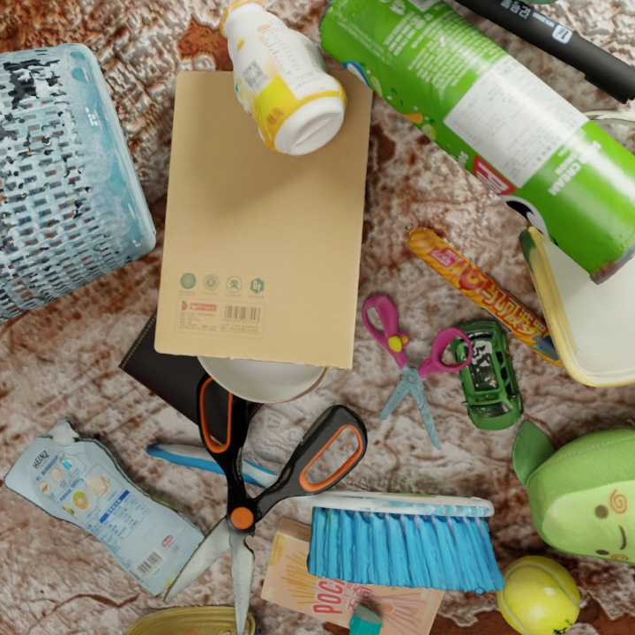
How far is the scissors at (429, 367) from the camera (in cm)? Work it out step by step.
Edge pixels: (361, 308), (470, 360)
True span across the line of sight ≈ 9.3 cm
Span in the image = sqrt((470 - 361)^2 + (360 - 308)^2) = 121 px
Focal length ≈ 810 px
Depth = focal length * true span / span in the image = 810 * 9.3 / 121 = 62.3 cm
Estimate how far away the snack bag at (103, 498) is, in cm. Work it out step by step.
Edge pixels: (28, 446), (187, 562)
True span across the line of sight ≈ 18.8 cm
Span in the image = sqrt((187 - 28)^2 + (562 - 446)^2) = 197 px
Depth = focal length * true span / span in the image = 810 * 18.8 / 197 = 77.3 cm
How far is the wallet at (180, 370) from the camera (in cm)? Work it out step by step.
Edge pixels: (124, 355), (226, 432)
True span across the line of sight ≈ 11.0 cm
Span in the image = sqrt((226 - 124)^2 + (432 - 355)^2) = 128 px
Depth = focal length * true span / span in the image = 810 * 11.0 / 128 = 69.6 cm
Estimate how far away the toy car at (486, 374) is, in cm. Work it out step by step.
Edge pixels: (472, 320), (499, 430)
True span across the line of sight ≈ 8.6 cm
Span in the image = sqrt((499 - 472)^2 + (430 - 320)^2) = 113 px
Depth = focal length * true span / span in the image = 810 * 8.6 / 113 = 61.6 cm
